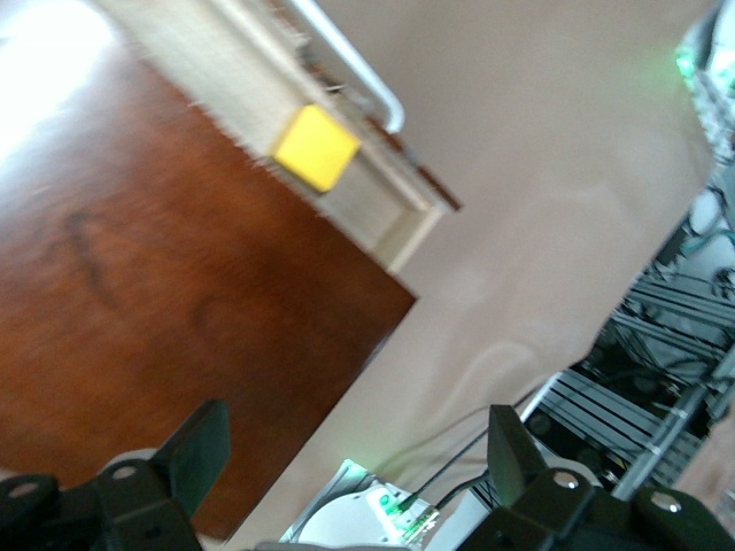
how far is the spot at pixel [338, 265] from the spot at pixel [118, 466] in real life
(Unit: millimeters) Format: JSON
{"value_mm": 236}

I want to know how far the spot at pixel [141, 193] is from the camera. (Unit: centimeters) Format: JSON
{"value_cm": 27.3}

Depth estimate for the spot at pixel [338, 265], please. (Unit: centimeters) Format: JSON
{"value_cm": 33.9}

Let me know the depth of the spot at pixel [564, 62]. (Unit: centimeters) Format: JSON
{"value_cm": 62.6}

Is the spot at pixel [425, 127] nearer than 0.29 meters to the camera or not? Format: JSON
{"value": false}

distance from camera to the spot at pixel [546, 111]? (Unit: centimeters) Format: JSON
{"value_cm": 63.4}

